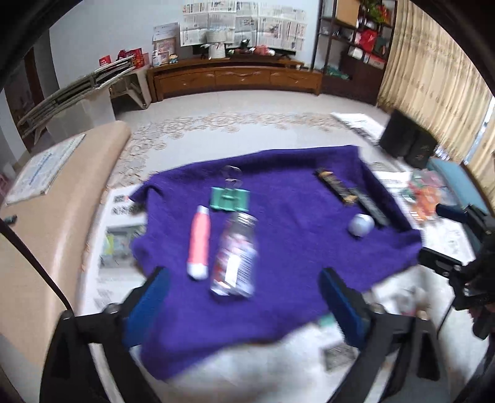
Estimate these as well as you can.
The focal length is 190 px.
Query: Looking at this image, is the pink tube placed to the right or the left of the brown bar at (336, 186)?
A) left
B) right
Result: A) left
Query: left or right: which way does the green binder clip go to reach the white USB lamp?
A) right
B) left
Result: A) right
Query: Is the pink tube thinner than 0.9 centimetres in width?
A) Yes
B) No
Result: B) No
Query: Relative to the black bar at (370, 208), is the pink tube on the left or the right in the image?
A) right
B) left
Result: B) left
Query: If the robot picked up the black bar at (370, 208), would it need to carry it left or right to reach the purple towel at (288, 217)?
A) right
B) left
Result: B) left
